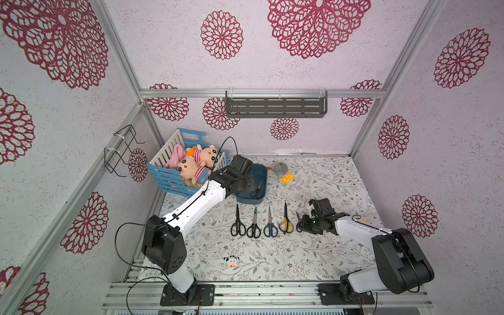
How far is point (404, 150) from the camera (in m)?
0.871
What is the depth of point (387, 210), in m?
0.972
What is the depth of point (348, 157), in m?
1.250
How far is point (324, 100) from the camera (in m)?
0.947
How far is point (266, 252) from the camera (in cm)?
86.4
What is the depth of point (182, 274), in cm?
58.4
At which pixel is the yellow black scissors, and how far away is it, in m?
(285, 226), 0.936 m
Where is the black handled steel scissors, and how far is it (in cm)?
(254, 230), 92.5 cm
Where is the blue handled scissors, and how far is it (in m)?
(271, 229), 0.927 m
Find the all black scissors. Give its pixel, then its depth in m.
(238, 227), 0.930 m
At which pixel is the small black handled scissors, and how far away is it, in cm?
(258, 195), 104.8 cm
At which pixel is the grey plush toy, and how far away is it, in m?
(281, 169), 1.095 m
